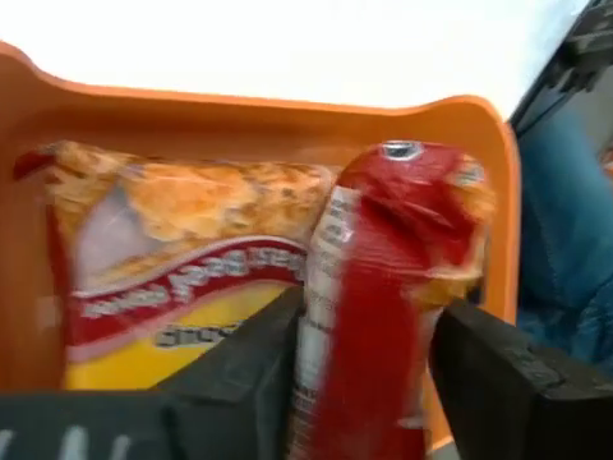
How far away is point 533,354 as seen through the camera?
2.55 inches

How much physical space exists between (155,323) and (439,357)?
0.285 ft

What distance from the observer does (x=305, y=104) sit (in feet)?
0.512

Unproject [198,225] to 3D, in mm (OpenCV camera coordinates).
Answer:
(-33, -1, 129)

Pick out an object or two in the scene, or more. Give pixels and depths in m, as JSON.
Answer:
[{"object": "red Maruchan packet", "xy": [391, 243], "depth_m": 0.081}]

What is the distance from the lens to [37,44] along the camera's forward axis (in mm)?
160

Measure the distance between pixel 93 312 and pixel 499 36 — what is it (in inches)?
11.91

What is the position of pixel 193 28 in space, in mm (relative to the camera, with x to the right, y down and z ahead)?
(-50, -90, 186)

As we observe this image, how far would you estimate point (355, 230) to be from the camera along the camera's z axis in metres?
0.082

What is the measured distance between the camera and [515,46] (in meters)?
0.296

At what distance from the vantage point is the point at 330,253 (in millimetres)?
84

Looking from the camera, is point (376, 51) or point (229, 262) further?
point (376, 51)

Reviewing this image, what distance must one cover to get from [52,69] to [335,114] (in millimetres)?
111

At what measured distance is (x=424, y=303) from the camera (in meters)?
0.079

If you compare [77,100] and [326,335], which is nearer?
[326,335]

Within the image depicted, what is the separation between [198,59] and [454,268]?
6.26 inches

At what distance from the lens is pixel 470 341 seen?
7.3cm
